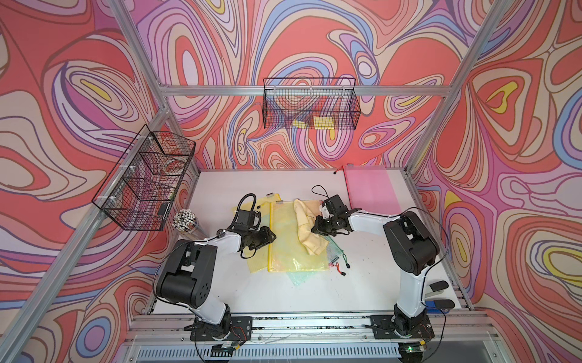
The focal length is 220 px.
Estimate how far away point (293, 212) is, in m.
1.040
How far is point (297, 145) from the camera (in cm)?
115.5
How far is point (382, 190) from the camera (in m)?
1.137
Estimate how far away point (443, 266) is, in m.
0.912
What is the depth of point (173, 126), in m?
1.024
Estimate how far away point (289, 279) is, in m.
0.852
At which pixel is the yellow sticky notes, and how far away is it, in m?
(327, 123), 0.846 m
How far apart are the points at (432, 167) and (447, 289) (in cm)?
55.9
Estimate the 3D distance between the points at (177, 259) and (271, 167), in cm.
84.0
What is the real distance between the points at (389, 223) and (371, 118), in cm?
65.2
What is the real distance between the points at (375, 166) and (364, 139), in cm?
20.9
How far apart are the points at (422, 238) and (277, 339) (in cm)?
56.2
